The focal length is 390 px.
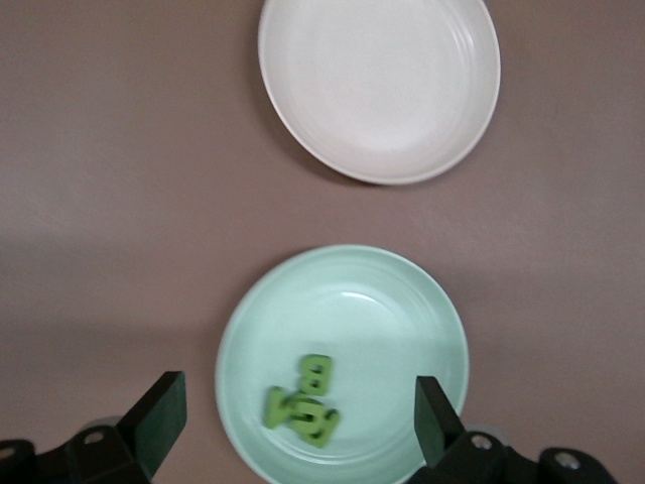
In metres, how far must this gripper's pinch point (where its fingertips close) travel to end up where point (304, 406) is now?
0.147

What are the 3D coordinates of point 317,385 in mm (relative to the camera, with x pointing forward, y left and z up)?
(306, 6, -109)

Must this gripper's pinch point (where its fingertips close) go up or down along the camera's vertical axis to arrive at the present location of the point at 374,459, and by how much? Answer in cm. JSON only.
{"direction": "down", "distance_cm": 10.8}

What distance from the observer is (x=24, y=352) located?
0.273 meters

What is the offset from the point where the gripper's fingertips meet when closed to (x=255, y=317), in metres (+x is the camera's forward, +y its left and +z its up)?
(0.131, 0.043, 0.009)

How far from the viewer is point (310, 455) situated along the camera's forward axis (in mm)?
305

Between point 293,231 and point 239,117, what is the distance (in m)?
0.097

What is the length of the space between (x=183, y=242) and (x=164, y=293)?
0.134 feet

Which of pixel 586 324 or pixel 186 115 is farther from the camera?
pixel 586 324

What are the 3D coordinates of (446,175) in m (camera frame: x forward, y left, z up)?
(0.334, -0.104, 0.060)

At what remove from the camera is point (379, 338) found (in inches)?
12.56

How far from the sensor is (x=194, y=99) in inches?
11.56

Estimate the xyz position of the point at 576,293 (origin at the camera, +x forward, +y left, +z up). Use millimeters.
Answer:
(361, -234, -44)

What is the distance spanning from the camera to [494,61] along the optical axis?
1.056ft

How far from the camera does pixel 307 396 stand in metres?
0.305

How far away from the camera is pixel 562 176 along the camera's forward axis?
0.356 metres

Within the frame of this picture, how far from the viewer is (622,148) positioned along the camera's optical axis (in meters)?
0.369

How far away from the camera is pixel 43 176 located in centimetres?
27.5

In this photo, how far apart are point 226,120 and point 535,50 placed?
0.926ft

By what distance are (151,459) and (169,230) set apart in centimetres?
19.7

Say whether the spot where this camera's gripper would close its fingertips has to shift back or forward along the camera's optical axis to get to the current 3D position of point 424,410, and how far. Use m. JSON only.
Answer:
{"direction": "back", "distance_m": 0.031}

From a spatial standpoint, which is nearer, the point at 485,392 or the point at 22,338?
the point at 22,338

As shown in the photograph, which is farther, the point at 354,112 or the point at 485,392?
the point at 485,392

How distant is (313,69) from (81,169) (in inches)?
7.44

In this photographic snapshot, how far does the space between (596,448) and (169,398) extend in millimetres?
410
